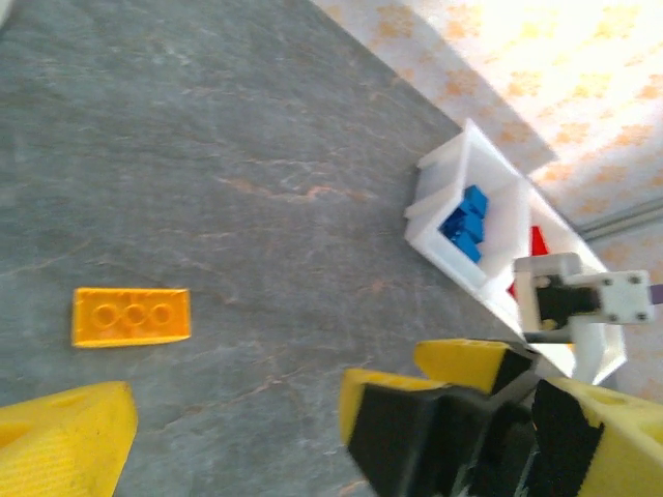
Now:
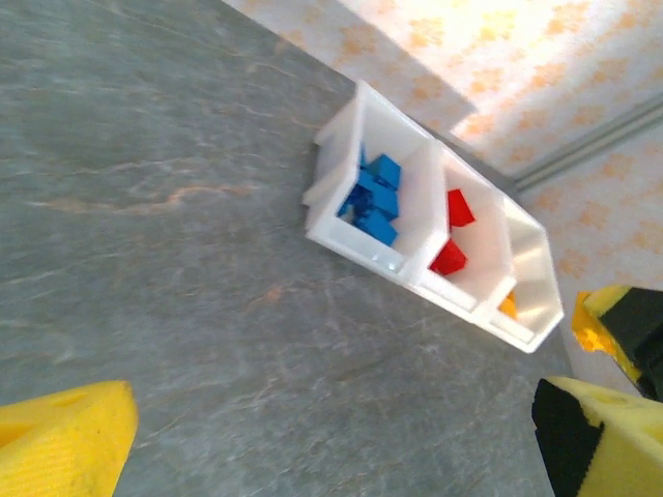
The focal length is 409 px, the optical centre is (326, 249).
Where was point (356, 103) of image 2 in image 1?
[464, 138]
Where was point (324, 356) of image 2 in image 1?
[411, 348]
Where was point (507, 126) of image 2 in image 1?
[584, 178]
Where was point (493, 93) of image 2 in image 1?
[576, 145]
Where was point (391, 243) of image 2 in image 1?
[476, 263]
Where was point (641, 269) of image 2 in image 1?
out of view
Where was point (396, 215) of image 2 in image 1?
[481, 240]
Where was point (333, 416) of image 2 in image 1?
hidden
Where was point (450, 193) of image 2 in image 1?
[532, 228]
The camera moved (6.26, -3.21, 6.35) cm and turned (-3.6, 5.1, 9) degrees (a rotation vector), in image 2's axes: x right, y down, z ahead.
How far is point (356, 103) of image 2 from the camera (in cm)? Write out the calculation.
In image 1: (464, 138)
Lens distortion: small
Without the rotation = (464, 138) rotated by (3.6, -5.1, -9) degrees = (406, 95)
Parallax in x = 406 - 356 = 50 px
Pixels from centre = 406 - 326 = 80 px
Depth = (focal length * move right - pixels from centre * move ahead) / parallax = (409 * 6.26 - 80 * 6.35) / 50 = (2560.34 - 508) / 50 = 2052.34 / 50 = 41.0 cm
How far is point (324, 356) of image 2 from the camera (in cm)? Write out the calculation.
In image 1: (411, 348)
Lens distortion: small
Without the rotation = (411, 348) rotated by (3.6, -5.1, -9) degrees = (385, 309)
Parallax in x = 385 - 324 = 61 px
Pixels from centre = 385 - 326 = 59 px
Depth = (focal length * move right - pixels from centre * move ahead) / parallax = (409 * 6.26 - 59 * 6.35) / 61 = (2560.34 - 374.65) / 61 = 2185.69 / 61 = 35.8 cm
